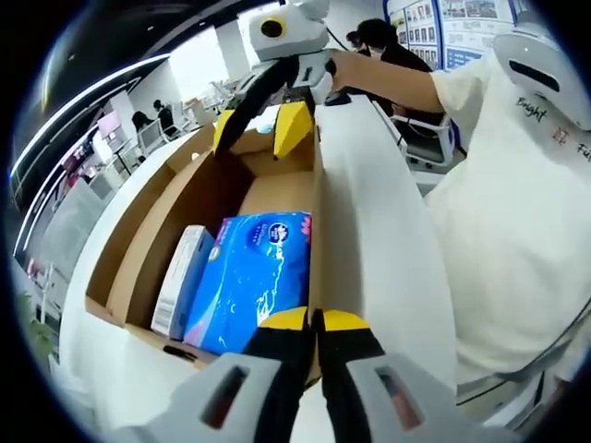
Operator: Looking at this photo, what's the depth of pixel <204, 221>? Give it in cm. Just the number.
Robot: 21.9
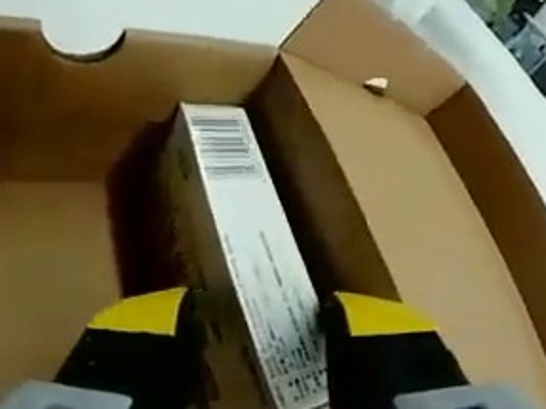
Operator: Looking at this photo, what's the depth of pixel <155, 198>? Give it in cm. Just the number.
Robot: 16.8
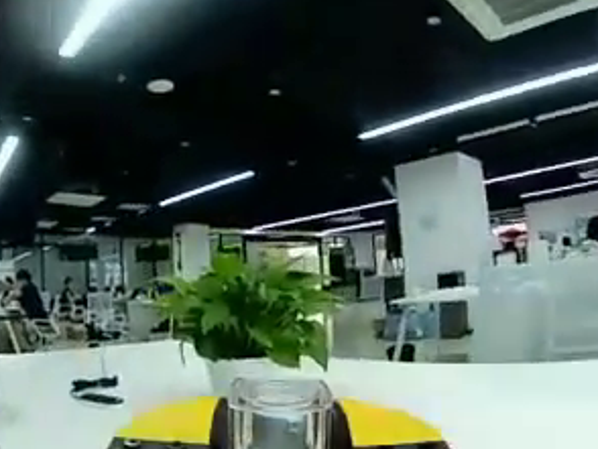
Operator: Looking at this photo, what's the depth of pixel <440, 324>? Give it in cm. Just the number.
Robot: 460.9
